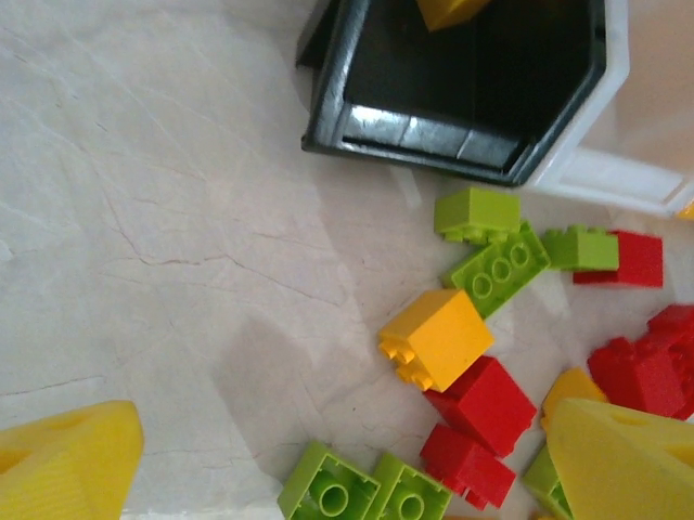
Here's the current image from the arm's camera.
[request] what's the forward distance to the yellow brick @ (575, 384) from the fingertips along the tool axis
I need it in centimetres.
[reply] about 12.2 cm
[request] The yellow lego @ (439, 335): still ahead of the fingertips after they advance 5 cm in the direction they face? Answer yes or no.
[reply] yes
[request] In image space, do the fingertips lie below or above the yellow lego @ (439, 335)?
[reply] below
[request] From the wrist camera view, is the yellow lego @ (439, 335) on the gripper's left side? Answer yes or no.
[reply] no
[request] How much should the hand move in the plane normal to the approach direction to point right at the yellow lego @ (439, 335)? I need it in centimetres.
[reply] right by 4.5 cm, down by 4.5 cm
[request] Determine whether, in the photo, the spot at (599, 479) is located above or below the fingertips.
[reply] below
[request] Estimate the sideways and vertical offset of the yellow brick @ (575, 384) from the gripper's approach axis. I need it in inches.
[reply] right by 5.4 in, down by 3.9 in
